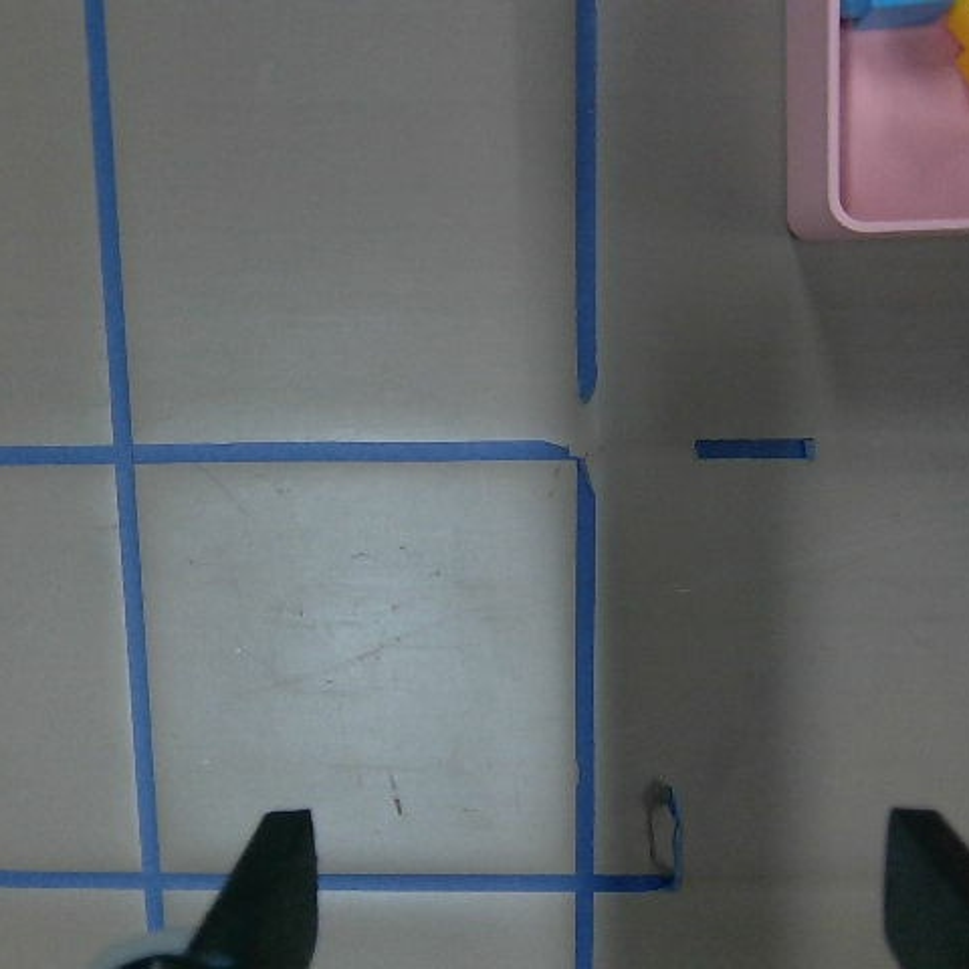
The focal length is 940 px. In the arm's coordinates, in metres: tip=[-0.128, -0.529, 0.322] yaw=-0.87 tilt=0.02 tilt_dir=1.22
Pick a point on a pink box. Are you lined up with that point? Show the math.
Pink box: at (899, 152)
Going straight down, the gripper lands at: (570, 538)
Error right in the picture ≈ 0.164 m
Error up in the picture ≈ 0.190 m
Picture right, in the arm's axes = (cos(yaw), sin(yaw)) = (cos(-0.87), sin(-0.87)) = (0.645, -0.764)
Picture up, in the arm's axes = (-sin(yaw), cos(yaw)) = (0.764, 0.645)
Move = error right · picture right + error up · picture up = 0.164 · (0.645, -0.764) + 0.190 · (0.764, 0.645) = (0.251, -0.003) m
New position = tip + move = (-0.128, -0.529) + (0.251, -0.003) = (0.123, -0.532) m
Length of the move = √(0.251² + (-0.003)²) = 0.251 m
Lined up (within 0.02 m)? 0.251 ≥ 0.02, so no
